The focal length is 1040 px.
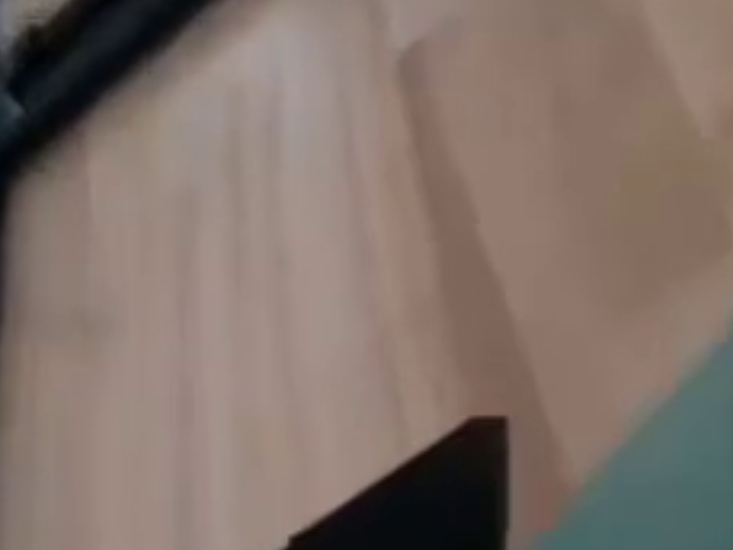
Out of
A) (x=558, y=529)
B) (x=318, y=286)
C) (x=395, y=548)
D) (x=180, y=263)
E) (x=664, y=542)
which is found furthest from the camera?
(x=180, y=263)

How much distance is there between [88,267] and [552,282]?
264mm

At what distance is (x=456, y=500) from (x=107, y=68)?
48.9cm

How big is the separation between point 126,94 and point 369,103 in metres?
0.19

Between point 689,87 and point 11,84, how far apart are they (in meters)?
0.42

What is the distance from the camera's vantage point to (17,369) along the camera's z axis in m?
0.50

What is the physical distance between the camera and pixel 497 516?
95 mm

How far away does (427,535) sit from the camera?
7.7 centimetres

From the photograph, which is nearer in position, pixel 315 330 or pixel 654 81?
pixel 654 81

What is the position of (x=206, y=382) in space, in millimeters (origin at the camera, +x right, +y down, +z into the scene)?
(-54, 39, 393)

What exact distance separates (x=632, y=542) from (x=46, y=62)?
0.44 metres

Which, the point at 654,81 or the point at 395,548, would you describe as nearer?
the point at 395,548

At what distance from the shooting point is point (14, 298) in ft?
1.75

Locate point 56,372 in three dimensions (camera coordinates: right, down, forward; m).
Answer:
(-0.126, 0.041, 0.476)

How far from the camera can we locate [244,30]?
476 mm

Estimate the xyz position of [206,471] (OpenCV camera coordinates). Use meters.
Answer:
(-0.052, 0.067, 0.372)

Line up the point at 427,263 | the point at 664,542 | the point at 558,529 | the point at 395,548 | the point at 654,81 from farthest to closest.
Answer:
the point at 427,263 > the point at 654,81 > the point at 558,529 > the point at 664,542 > the point at 395,548

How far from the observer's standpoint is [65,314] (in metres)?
0.49

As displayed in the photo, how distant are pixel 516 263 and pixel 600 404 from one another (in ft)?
0.19

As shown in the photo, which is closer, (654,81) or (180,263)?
(654,81)

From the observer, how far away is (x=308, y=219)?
0.39 metres

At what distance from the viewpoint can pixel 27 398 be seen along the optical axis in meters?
0.49

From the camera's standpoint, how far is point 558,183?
0.30 metres
